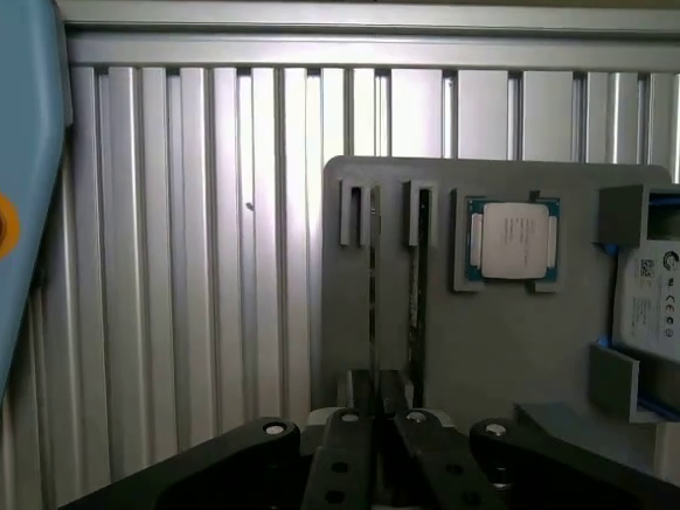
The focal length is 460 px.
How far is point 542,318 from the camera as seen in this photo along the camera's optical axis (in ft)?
0.895

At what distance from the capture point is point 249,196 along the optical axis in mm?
269

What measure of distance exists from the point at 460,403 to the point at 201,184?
0.199 metres

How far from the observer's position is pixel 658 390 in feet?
0.772

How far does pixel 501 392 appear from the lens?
0.274 metres

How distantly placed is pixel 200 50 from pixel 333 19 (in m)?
0.078

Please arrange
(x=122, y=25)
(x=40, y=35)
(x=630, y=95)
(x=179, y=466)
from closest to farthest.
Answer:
(x=179, y=466), (x=40, y=35), (x=122, y=25), (x=630, y=95)

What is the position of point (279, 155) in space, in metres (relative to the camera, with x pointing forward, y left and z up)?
(0.268, 0.035, 0.058)

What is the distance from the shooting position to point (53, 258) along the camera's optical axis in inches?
10.29

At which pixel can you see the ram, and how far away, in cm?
(374, 284), 26.5 cm

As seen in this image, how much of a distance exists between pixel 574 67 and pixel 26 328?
35.9cm

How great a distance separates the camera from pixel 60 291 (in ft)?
0.864

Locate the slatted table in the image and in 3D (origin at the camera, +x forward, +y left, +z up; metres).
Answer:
[198, 260], at (0.268, 0.083, -0.003)

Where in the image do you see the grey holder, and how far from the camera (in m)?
(490, 354), 0.272 m

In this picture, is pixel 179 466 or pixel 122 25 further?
pixel 122 25

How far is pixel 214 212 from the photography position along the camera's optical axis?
0.878ft

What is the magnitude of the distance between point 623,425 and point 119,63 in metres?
0.368

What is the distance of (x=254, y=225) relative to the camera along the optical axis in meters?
0.270

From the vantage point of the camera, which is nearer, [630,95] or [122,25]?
[122,25]

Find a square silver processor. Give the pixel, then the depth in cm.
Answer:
(513,243), 25.5 cm

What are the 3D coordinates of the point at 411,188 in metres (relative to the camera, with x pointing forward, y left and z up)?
(0.241, -0.038, 0.035)
